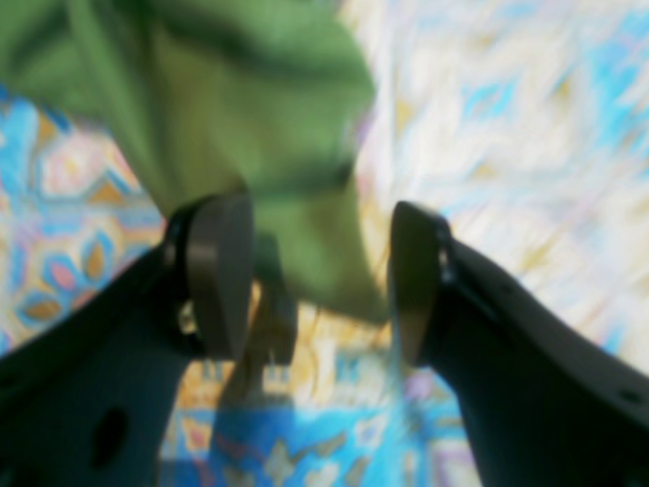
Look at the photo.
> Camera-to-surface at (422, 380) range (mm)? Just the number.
146
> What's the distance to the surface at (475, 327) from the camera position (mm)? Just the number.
77
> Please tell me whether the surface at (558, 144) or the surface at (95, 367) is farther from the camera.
surface at (558, 144)
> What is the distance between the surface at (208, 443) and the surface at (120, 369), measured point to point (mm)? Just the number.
100
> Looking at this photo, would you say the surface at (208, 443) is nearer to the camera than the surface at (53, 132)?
yep
